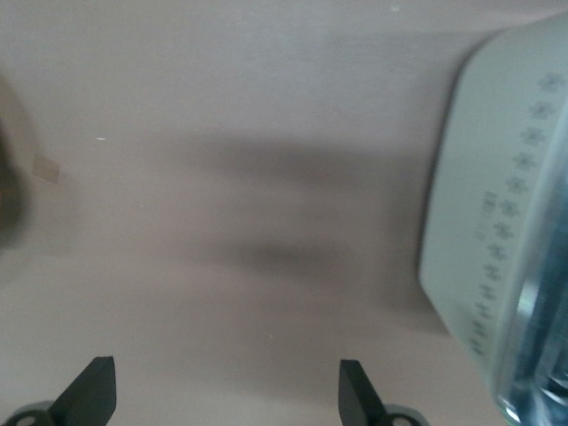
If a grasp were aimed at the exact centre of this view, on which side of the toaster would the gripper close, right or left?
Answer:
left
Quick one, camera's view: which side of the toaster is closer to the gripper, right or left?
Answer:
left
